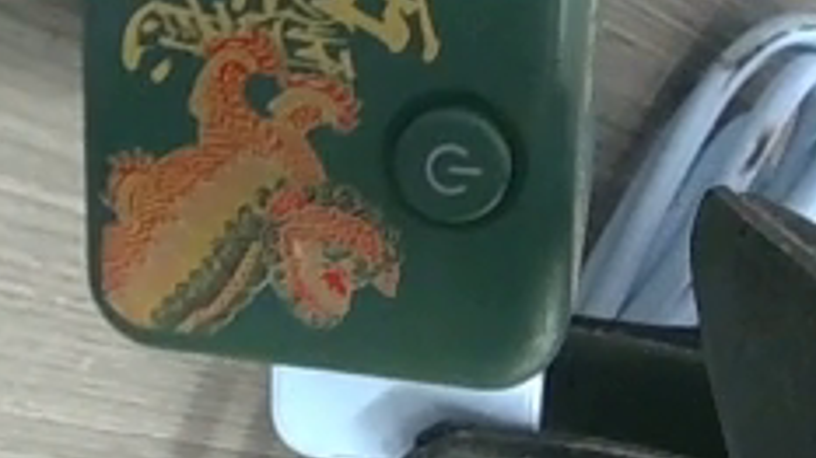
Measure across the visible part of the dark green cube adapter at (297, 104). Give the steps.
True span ≈ 5.4 cm
Endpoints: (84, 93), (587, 121)
Apparent span = √((587 - 84)² + (121 - 93)²) = 504 px
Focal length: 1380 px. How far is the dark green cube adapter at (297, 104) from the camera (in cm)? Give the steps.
Distance from the camera = focal length · true span / apparent span = 1380 · 5.4 / 504 = 14.8 cm
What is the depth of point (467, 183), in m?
0.143
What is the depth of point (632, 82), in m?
0.300
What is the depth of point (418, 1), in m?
0.141
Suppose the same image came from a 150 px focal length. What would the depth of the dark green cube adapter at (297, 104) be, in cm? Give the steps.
Distance from the camera = focal length · true span / apparent span = 150 · 5.4 / 504 = 1.6 cm
